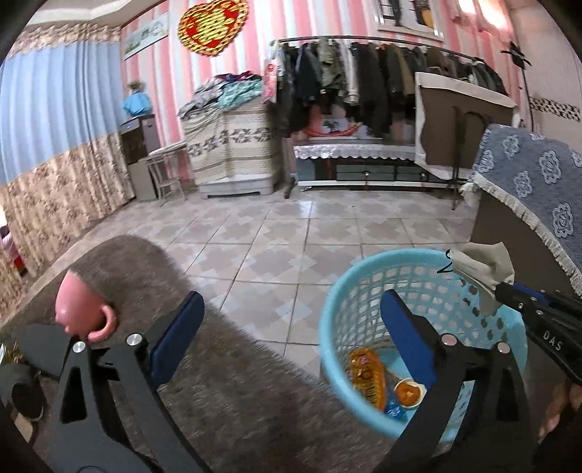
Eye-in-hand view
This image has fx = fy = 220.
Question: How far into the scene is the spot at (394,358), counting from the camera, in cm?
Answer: 34.9 cm

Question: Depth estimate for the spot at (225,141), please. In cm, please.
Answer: 171.0 cm

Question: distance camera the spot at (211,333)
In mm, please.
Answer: 199 mm

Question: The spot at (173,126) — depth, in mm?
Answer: 2140 mm

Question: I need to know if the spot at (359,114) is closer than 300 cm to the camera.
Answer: Yes

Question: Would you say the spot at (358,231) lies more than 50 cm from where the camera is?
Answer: Yes

